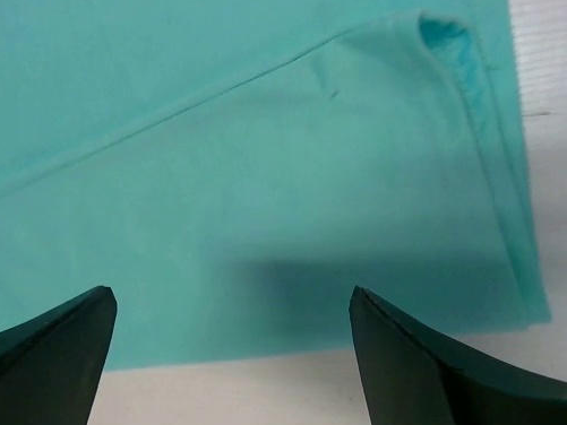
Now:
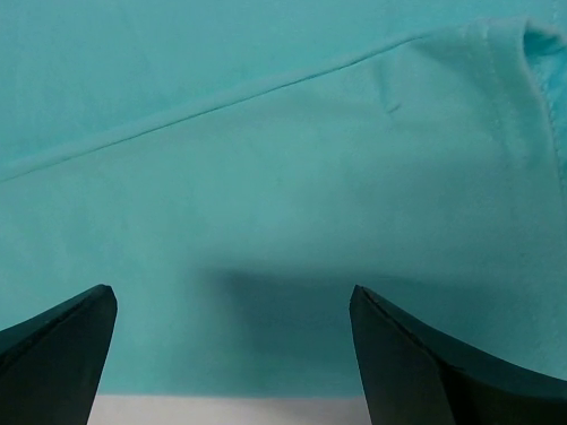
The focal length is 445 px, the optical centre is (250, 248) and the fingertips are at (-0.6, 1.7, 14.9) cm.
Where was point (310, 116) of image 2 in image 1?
[266, 109]
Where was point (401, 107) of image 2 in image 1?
[338, 94]
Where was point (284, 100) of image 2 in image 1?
[243, 96]
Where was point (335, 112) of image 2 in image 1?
[286, 103]
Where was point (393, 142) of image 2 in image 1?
[336, 125]
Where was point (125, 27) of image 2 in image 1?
[105, 44]
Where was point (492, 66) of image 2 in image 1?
[406, 51]
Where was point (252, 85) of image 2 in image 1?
[215, 85]
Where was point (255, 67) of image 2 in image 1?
[216, 69]
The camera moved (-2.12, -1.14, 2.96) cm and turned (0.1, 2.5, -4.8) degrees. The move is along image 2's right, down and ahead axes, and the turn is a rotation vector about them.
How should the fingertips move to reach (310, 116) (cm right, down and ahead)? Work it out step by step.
Same point in image 1: (266, 109)
Lens distortion: small
With the camera's turn undone = (266, 109) rotated by (-0.1, -2.5, 4.8) degrees = (258, 111)
Shift in x = 258 - 310 = -52 px
Pixels from centre = 258 - 250 = 8 px
Depth = (focal length · move right - pixels from centre · move ahead) / shift = (445 · (-2.12) - 8 · 2.96) / (-52) = (-943.4 - 23.68) / (-52) = -967.08 / (-52) = 18.6 cm
Right of the camera = (x - centre x) · depth / focal length = (310 - 250) · 18.6 / 445 = 2.5 cm
Down from the camera = (y - centre y) · depth / focal length = (116 - 248) · 18.6 / 445 = -5.5 cm
From the fingertips = (right, down, depth) - fingertips = (2.5, -5.5, 18.6) - (-0.6, 1.7, 14.9) = (3.1, -7.2, 3.7) cm
Between the fingers? no
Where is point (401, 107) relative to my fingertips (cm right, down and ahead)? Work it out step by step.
Same point in image 1: (338, 94)
Lens distortion: small
With the camera's turn undone = (338, 94) rotated by (-0.1, -2.5, 4.8) degrees = (330, 103)
Shift in x = 330 - 401 = -71 px
Pixels from centre = 330 - 250 = 80 px
Depth = (focal length · move right - pixels from centre · move ahead) / shift = (445 · (-2.12) - 80 · 2.96) / (-71) = (-943.4 - 236.8) / (-71) = -1180.2 / (-71) = 16.6 cm
Right of the camera = (x - centre x) · depth / focal length = (401 - 250) · 16.6 / 445 = 5.6 cm
Down from the camera = (y - centre y) · depth / focal length = (107 - 248) · 16.6 / 445 = -5.3 cm
From the fingertips = (right, down, depth) - fingertips = (5.6, -5.3, 16.6) - (-0.6, 1.7, 14.9) = (6.2, -7.0, 1.7) cm
Between the fingers? no
